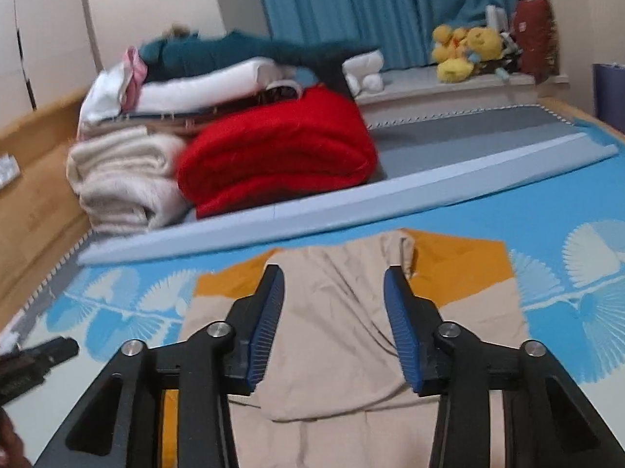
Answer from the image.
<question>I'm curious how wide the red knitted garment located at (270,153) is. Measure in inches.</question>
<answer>Approx. 10in.</answer>
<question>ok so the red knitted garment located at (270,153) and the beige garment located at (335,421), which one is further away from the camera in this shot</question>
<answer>The red knitted garment.</answer>
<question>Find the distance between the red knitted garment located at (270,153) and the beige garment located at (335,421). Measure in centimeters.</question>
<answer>Approx. 61cm.</answer>
